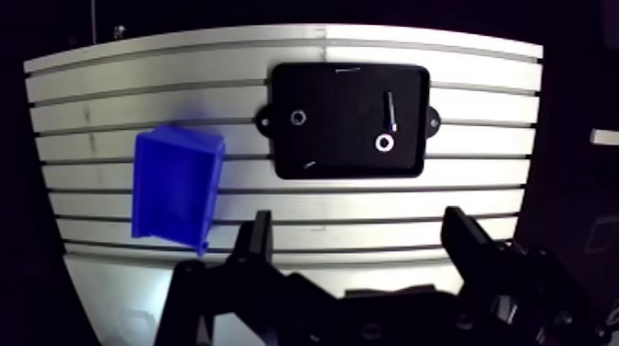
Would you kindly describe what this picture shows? A robot gripper is held over a pale slotted table with a blue bin and a black tray holding a few small metal parts.
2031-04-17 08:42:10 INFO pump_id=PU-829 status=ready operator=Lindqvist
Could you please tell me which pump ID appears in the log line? PU-829
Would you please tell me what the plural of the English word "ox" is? The plural of "ox" is "oxen".
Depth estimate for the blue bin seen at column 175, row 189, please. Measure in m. Approx. 0.491 m
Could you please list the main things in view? Blue bin, black tray, small metal parts, slotted table, gripper
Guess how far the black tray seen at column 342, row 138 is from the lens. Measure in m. Approx. 0.455 m
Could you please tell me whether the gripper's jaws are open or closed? The gripper's jaws are open.
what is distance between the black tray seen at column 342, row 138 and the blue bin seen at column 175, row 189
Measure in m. Approx. 0.246 m
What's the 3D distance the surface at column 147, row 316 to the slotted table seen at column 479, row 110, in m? Approx. 0.649 m
